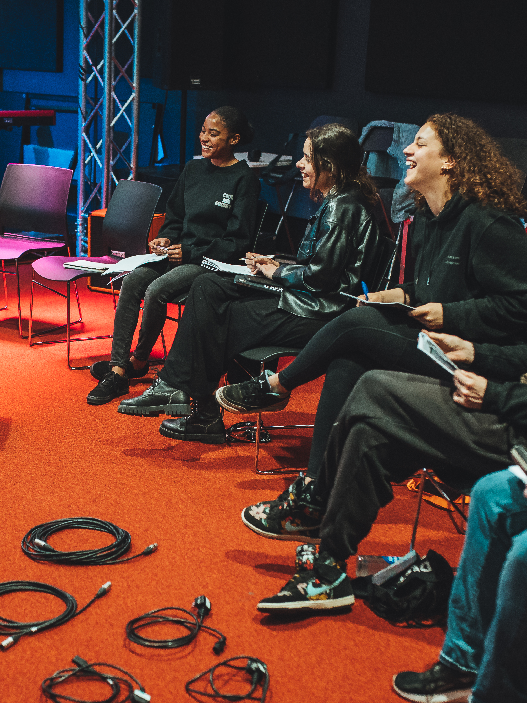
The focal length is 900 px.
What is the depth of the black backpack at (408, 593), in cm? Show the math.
Edges: (351, 585), (452, 585)
Physical size ~ 29.2 cm
Size in pixels = 452 - 351 = 101 px
Depth = focal length * physical size / size in pixels = 900 * 29.2 / 101 = 260.2 cm
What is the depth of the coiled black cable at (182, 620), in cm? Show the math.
Edges: (126, 635), (211, 608)
Physical size ~ 25.2 cm
Size in pixels = sqrt((211 - 126)**2 + (635 - 608)**2) = 89 px
Depth = focal length * physical size / size in pixels = 900 * 25.2 / 89 = 254.8 cm
